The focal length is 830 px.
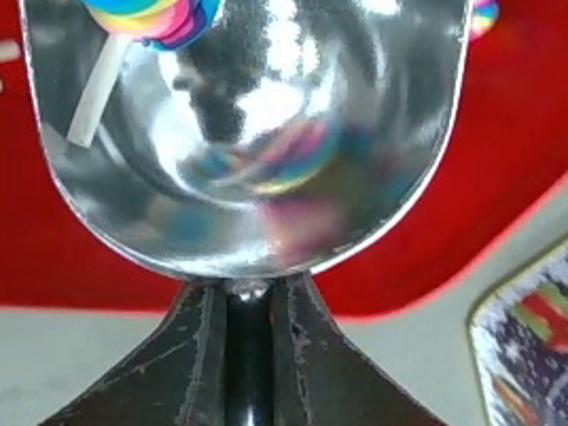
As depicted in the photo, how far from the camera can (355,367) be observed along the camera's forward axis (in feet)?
0.324

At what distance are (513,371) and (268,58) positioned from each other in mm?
227

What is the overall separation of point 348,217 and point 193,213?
2.2 cm

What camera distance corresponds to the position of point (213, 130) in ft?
0.380

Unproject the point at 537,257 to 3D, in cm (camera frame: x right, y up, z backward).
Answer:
(9.8, -1.7, -32.4)

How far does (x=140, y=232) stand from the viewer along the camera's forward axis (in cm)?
11.6

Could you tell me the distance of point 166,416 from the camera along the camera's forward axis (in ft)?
0.274

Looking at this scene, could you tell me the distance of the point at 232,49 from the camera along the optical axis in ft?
0.372

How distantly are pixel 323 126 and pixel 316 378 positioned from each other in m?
0.038

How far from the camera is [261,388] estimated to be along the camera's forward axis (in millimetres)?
92

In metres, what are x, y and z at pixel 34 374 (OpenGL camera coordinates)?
(-0.069, -0.044, -0.231)

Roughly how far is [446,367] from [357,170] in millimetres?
236

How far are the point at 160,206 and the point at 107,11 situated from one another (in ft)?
0.093

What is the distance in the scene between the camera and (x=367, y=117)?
0.117m

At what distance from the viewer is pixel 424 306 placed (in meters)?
0.307

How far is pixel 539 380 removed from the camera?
0.296 meters

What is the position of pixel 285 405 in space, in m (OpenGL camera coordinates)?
(0.000, -0.020, -0.088)
